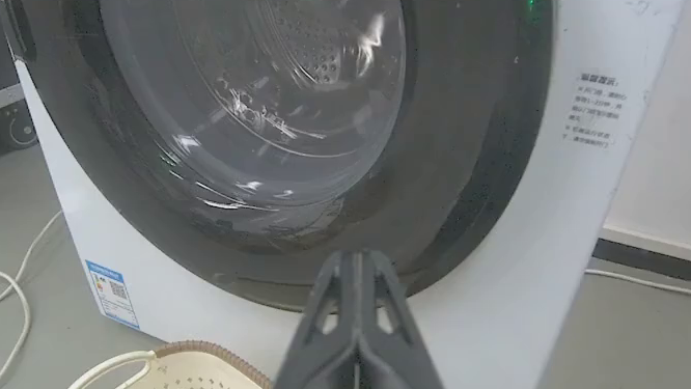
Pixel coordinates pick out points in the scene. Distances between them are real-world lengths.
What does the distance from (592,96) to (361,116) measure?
7.13 inches

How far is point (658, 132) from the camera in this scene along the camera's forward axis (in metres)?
0.825

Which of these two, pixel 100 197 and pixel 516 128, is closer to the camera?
pixel 516 128

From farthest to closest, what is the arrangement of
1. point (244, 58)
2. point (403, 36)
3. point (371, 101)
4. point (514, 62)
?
point (244, 58) > point (371, 101) > point (403, 36) > point (514, 62)

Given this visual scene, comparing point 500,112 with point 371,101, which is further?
point 371,101

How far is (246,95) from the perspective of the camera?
0.499m

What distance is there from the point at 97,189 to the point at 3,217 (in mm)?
685

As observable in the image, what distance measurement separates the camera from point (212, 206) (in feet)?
1.631

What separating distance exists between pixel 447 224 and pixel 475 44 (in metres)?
0.122

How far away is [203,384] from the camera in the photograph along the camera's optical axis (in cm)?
58.6

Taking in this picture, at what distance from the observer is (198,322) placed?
0.662m

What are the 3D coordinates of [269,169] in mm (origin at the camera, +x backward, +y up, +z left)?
(-510, 24, 77)

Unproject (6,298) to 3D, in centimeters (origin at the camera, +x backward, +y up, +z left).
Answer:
(-84.7, -17.7, 58.2)

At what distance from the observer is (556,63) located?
0.332m

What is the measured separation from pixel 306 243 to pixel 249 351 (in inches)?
10.85

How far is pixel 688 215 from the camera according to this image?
85.9 cm

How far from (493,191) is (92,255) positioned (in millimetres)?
577

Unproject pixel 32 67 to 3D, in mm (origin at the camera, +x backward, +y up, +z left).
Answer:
(-508, 125, 311)

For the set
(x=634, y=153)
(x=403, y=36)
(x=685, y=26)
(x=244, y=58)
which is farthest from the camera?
(x=634, y=153)

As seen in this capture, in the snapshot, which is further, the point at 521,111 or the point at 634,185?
the point at 634,185

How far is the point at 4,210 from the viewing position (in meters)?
1.086

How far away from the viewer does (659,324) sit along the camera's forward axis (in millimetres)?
826

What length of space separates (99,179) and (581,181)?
468 millimetres
